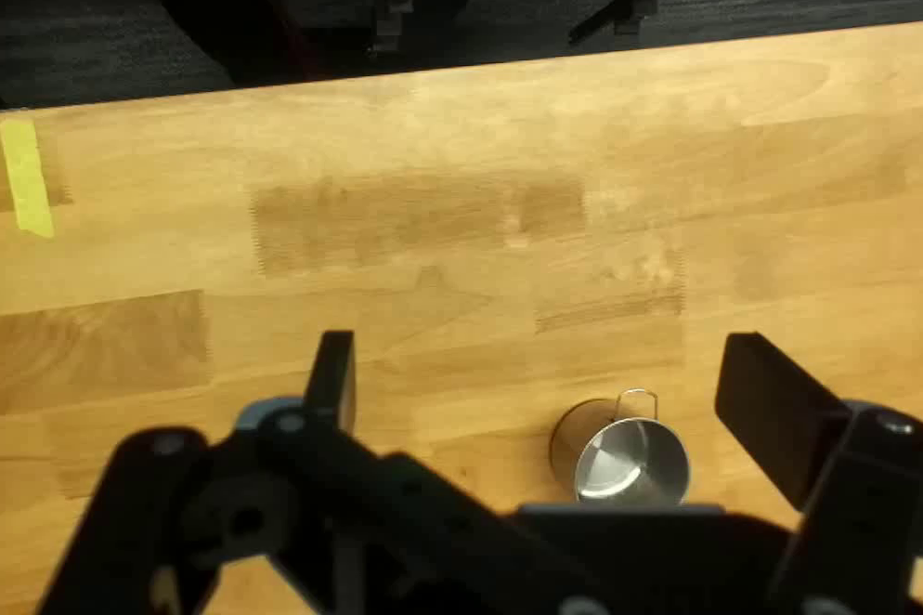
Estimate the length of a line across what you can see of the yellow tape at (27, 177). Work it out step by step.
True size ≈ 8.7 cm
Edge pixels: (14, 119), (37, 235)
Size in the image = √((37 − 14)² + (235 − 119)²) = 118 px
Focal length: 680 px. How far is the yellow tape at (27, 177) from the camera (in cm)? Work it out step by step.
Distance = focal length × true size ÷ size in the image = 680 × 8.7 ÷ 118 = 50.1 cm
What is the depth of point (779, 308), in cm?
59.8
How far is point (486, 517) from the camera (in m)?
0.086
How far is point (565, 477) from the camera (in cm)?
56.4
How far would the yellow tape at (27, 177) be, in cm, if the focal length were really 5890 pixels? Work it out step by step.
Distance = focal length × true size ÷ size in the image = 5890 × 8.7 ÷ 118 = 434.3 cm
